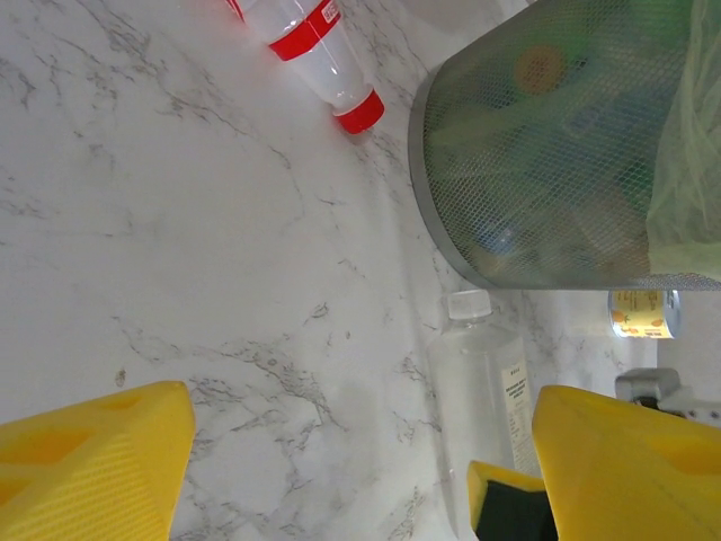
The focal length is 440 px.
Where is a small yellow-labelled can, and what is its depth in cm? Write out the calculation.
Location: (642, 315)
Edge pixels: (610, 315), (679, 315)
Size in pixels = 679 - 610 = 69 px
True size ≈ 8.4 cm
Distance from the camera = focal length * true size / size in pixels = 440 * 8.4 / 69 = 53.6 cm
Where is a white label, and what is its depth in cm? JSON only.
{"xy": [516, 397], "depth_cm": 30.8}
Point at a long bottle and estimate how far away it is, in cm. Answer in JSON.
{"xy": [477, 357], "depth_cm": 30.9}
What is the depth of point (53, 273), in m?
0.186
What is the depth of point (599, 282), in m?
0.308
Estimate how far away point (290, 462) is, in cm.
25.2
